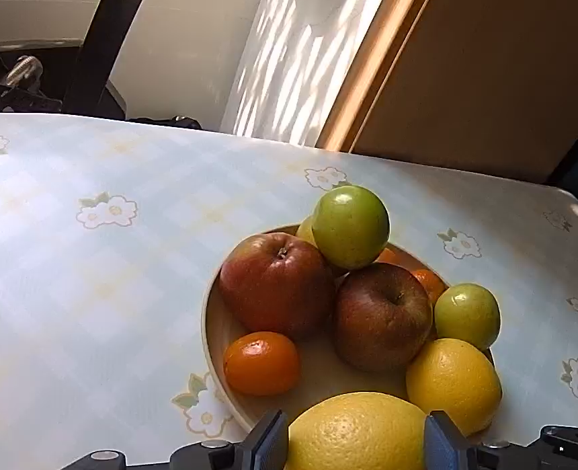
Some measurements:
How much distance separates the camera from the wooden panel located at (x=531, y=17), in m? The wooden panel located at (x=531, y=17) is at a depth of 0.44 m.
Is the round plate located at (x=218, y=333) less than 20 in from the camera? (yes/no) Yes.
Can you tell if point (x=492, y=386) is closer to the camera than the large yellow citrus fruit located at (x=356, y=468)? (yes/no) No.
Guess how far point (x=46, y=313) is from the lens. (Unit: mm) Point (x=46, y=313) is at a depth of 274 mm.
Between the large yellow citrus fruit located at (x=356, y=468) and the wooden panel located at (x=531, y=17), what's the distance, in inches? The real-world distance between the large yellow citrus fruit located at (x=356, y=468) and the wooden panel located at (x=531, y=17) is approximately 19 in.
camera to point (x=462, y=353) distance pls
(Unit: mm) Point (x=462, y=353) has a depth from the camera of 273 mm.
